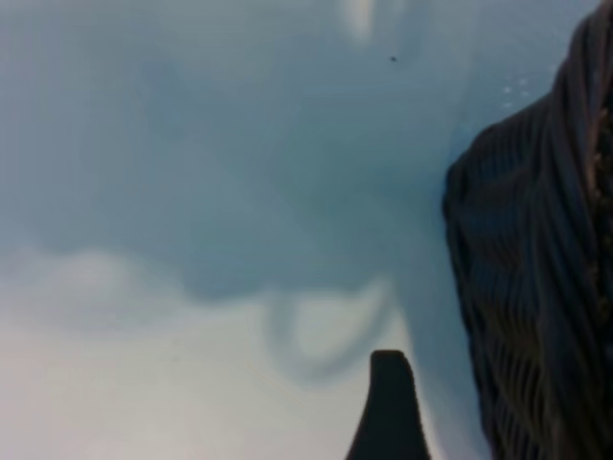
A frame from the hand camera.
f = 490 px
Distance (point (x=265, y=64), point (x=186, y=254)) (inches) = 2.5
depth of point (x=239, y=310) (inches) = 6.1
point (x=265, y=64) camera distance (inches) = 6.1
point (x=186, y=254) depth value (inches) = 5.9
